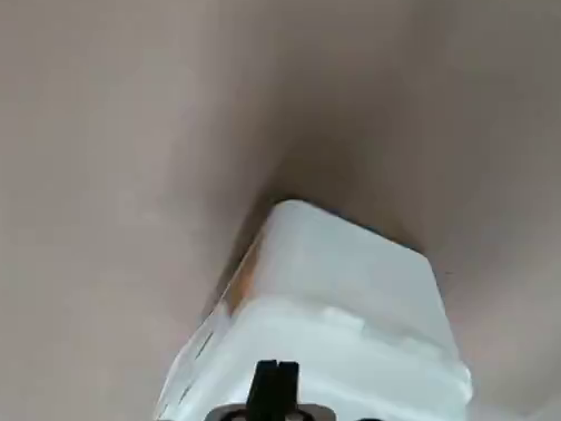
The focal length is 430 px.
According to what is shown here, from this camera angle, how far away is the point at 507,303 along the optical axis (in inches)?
14.09

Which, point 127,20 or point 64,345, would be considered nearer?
point 127,20

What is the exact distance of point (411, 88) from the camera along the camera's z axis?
25.7 centimetres

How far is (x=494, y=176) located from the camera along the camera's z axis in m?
0.285

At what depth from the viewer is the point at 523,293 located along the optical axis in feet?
1.144

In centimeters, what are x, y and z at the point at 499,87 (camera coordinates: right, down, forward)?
(12.9, -7.3, 25.0)

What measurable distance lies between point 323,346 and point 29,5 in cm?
24.9

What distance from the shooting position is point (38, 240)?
0.364 metres

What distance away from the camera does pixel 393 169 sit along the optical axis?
11.44 inches

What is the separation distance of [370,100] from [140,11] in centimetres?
14.0

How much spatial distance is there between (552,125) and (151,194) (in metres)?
0.275

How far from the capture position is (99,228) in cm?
35.0

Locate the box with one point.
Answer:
(335, 303)

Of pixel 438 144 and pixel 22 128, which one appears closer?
pixel 438 144

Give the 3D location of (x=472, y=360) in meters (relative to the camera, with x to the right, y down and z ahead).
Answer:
(0.190, 0.148, 0.410)

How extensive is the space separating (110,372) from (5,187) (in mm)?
246

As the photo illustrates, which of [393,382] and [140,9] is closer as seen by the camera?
[393,382]

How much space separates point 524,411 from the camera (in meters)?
0.458
